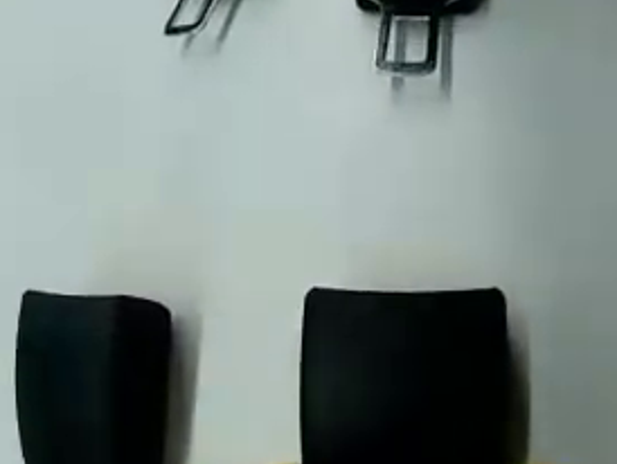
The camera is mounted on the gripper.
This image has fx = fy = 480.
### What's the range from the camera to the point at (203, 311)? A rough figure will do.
15 centimeters

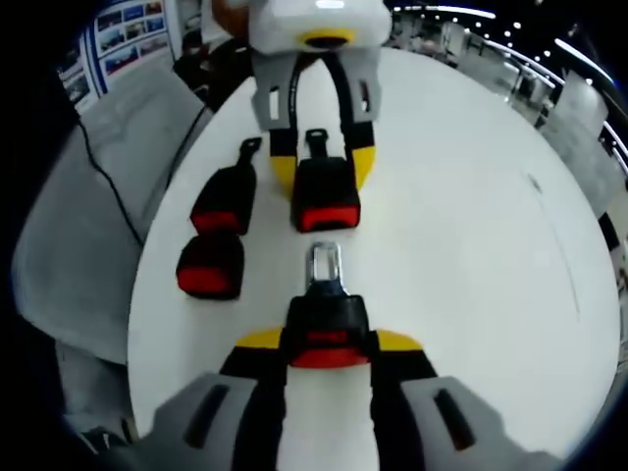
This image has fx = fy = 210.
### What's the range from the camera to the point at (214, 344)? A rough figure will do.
13 centimeters

